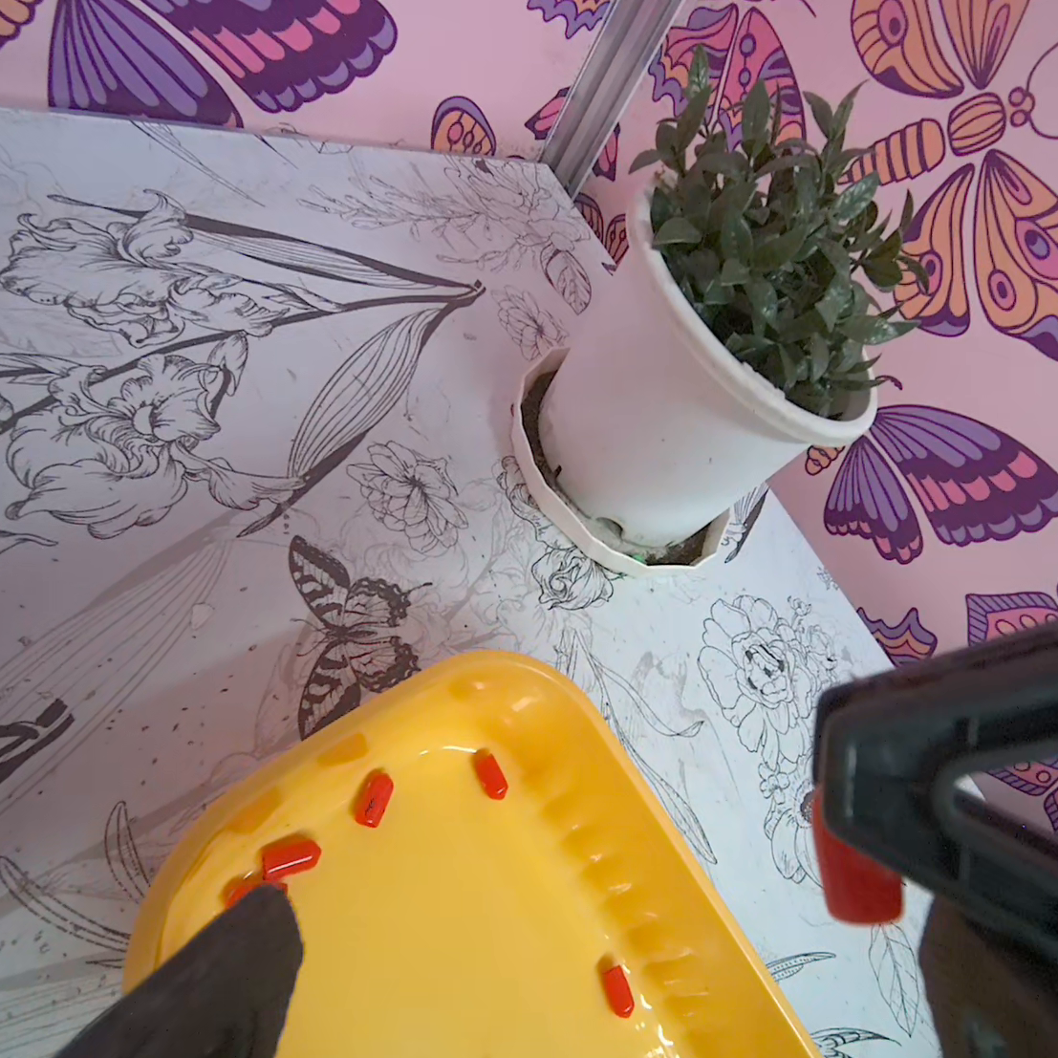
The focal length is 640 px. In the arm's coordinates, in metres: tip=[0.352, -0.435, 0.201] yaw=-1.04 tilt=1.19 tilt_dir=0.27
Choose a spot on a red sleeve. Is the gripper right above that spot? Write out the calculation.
Red sleeve: at (857, 878)
Where the gripper would land: (320, 1013)
Offset right in the picture ≈ 0.021 m
Offset up in the picture ≈ 0.003 m
Picture right, in the arm's axes = (cos(yaw), sin(yaw)) = (cos(-1.04), sin(-1.04)) = (0.506, -0.862)
Picture up, in the arm's axes = (-sin(yaw), cos(yaw)) = (0.862, 0.506)
Move = offset right × picture right + offset up × picture up = 0.021 × (0.506, -0.862) + 0.003 × (0.862, 0.506) = (0.013, -0.017) m
Goal = tip + move = (0.352, -0.435) + (0.013, -0.017) = (0.365, -0.452) m
Length of the move = √(0.013² + (-0.017)²) = 0.021 m
Lined up (within 0.02 m)? 0.021 ≥ 0.02, so no
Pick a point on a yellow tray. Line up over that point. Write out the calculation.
Yellow tray: at (469, 974)
Where the gripper would land: (320, 1013)
Offset right in the picture ≈ 0.053 m
Offset up in the picture ≈ 0.013 m
Picture right, in the arm's axes = (cos(yaw), sin(yaw)) = (cos(-1.04), sin(-1.04)) = (0.506, -0.862)
Picture up, in the arm's axes = (-sin(yaw), cos(yaw)) = (0.862, 0.506)
Move = offset right × picture right + offset up × picture up = 0.053 × (0.506, -0.862) + 0.013 × (0.862, 0.506) = (0.038, -0.039) m
Goal = tip + move = (0.352, -0.435) + (0.038, -0.039) = (0.390, -0.474) m
Length of the move = √(0.038² + (-0.039)²) = 0.054 m
Lined up before the move (within 0.02 m)? 0.054 ≥ 0.02, so no
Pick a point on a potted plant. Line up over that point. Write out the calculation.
Potted plant: at (762, 237)
Where the gripper would land: (320, 1013)
Offset right in the picture ≈ 0.085 m
Offset up in the picture ≈ 0.273 m
Picture right, in the arm's axes = (cos(yaw), sin(yaw)) = (cos(-1.04), sin(-1.04)) = (0.506, -0.862)
Picture up, in the arm's axes = (-sin(yaw), cos(yaw)) = (0.862, 0.506)
Move = offset right × picture right + offset up × picture up = 0.085 × (0.506, -0.862) + 0.273 × (0.862, 0.506) = (0.278, 0.065) m
Goal = tip + move = (0.352, -0.435) + (0.278, 0.065) = (0.630, -0.370) m
Length of the move = √(0.278² + 0.065²) = 0.285 m
Lined up before the move (within 0.02 m)? 0.285 ≥ 0.02, so no
